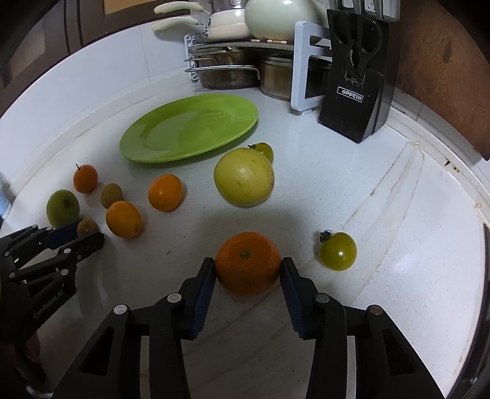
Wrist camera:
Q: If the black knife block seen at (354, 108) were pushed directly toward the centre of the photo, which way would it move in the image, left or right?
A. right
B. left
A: B
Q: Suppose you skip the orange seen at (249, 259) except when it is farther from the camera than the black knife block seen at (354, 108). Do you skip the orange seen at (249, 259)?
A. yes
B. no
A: A
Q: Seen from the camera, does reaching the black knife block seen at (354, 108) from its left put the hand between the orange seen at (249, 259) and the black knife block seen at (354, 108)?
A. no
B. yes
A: B
